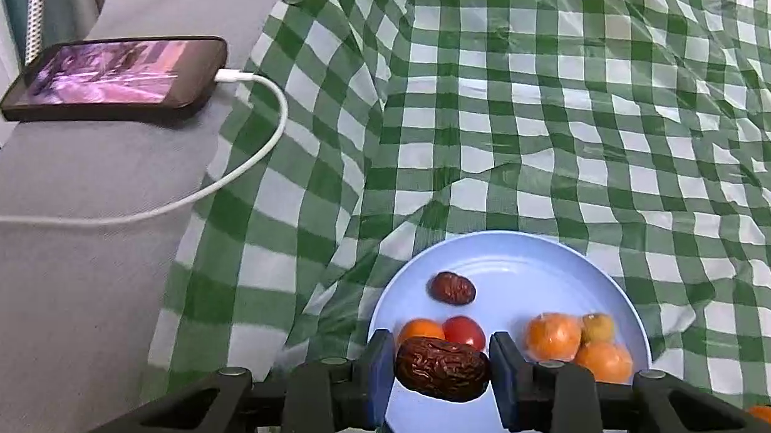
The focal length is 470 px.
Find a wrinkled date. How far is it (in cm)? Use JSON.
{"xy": [439, 368], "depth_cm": 13.5}
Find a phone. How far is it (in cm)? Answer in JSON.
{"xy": [150, 77], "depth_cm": 22.7}
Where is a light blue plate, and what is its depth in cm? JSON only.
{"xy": [522, 275], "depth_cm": 35.8}
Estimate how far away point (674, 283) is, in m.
0.37
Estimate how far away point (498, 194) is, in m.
0.42
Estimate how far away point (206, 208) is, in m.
0.24
